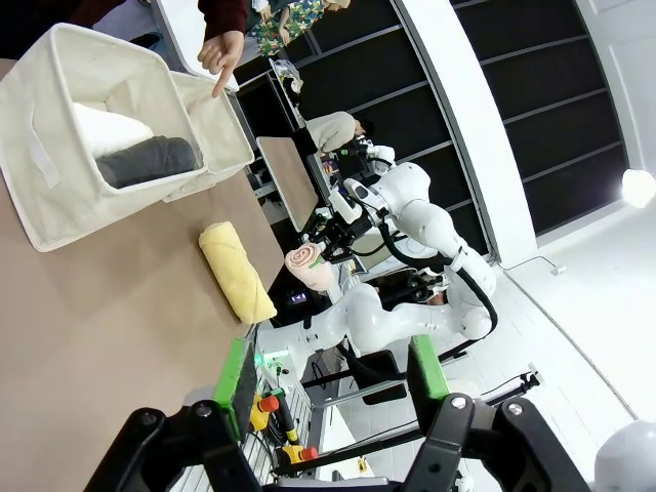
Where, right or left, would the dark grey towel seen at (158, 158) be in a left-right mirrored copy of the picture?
Right

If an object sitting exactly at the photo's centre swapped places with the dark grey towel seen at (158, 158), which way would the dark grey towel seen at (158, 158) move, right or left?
Right

